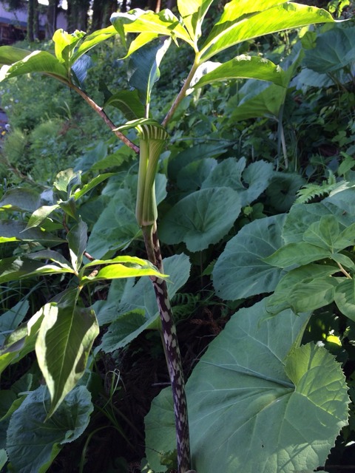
**Question:** The length of the leaf stem at pixel 101,114 is what?
**Answer:** Along its longest axis, the leaf stem at pixel 101,114 measures 14.2 centimetres.

**Question:** How wide does the leaf stem at pixel 101,114 measure?
**Answer:** The leaf stem at pixel 101,114 measures 0.9 centimetres across.

**Question:** In this picture, how far from the camera is the fern frond at pixel 316,190?
**Answer:** The depth of the fern frond at pixel 316,190 is 134.9 centimetres.

**Question:** Give me the width of the sunlit leaf at pixel 65,346, please.
**Answer:** Width-wise, the sunlit leaf at pixel 65,346 comes in at 5.9 centimetres.

**Question:** How do the sunlit leaf at pixel 65,346 and the leaf stem at pixel 101,114 compare, which is closer to the camera?
**Answer:** Out of the sunlit leaf at pixel 65,346 and the leaf stem at pixel 101,114, closest to the camera is the sunlit leaf.

